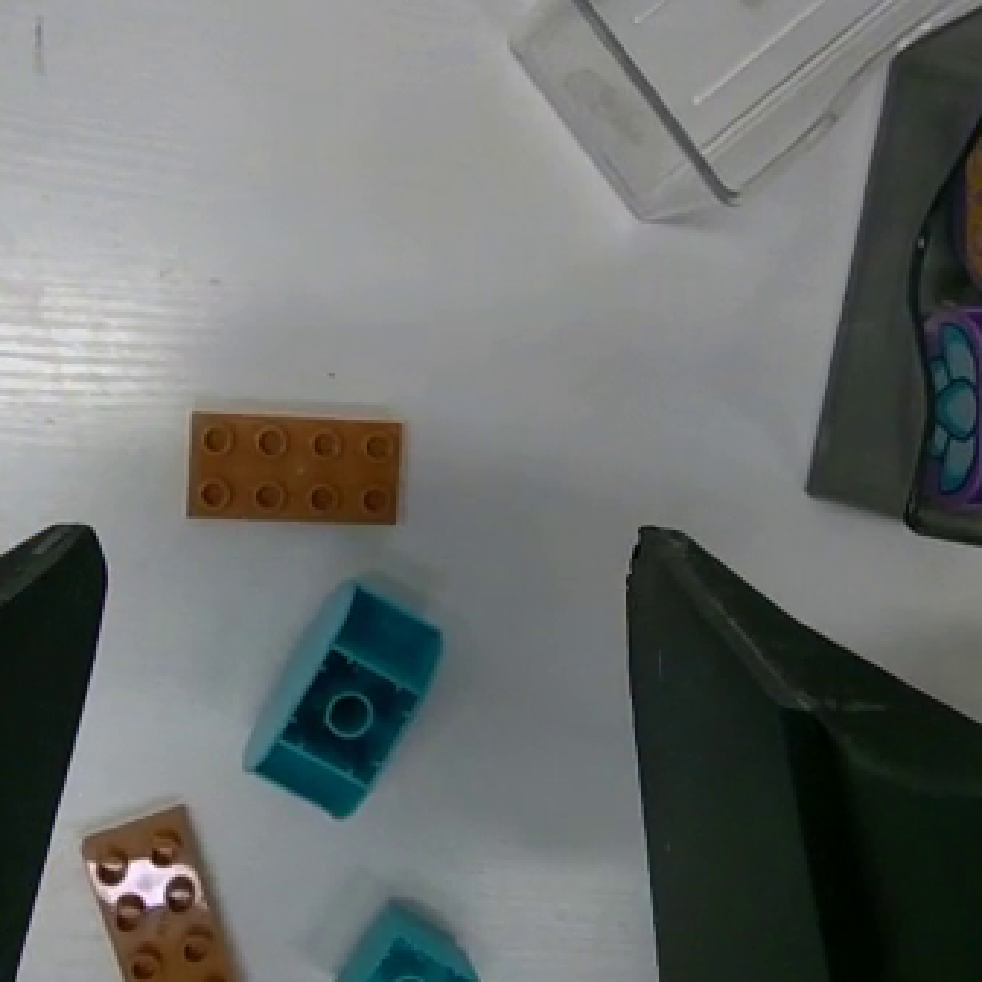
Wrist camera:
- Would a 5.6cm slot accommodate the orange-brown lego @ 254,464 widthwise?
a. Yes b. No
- a
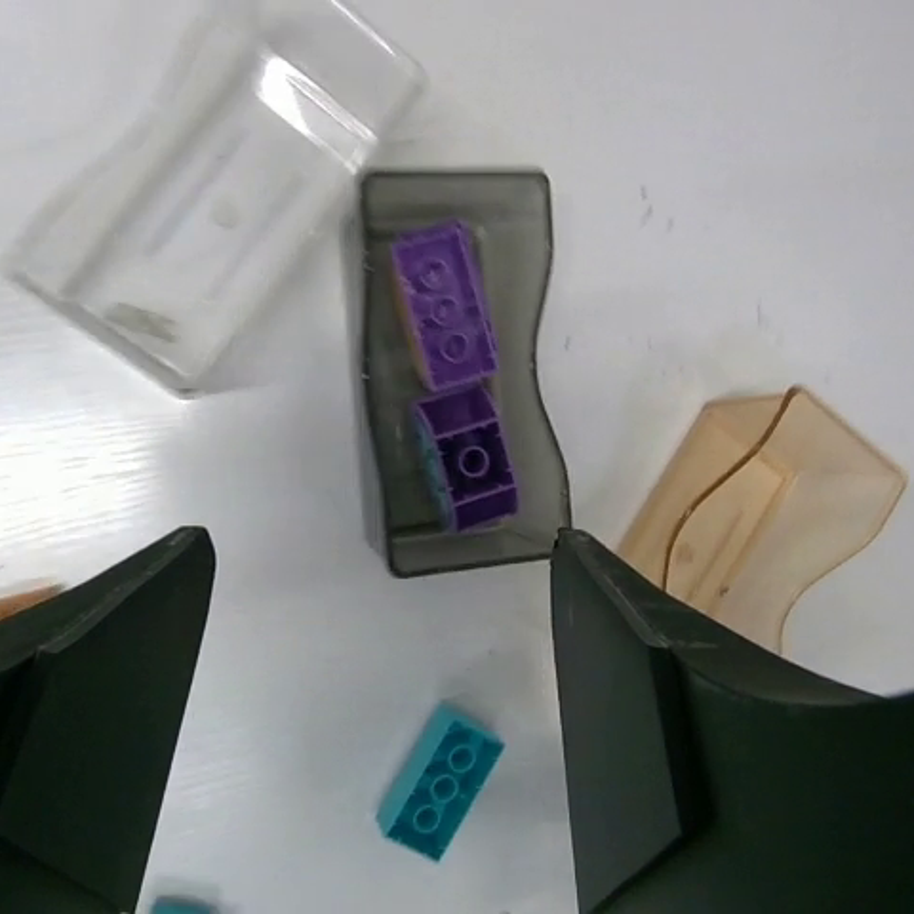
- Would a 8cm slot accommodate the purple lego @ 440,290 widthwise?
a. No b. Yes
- b
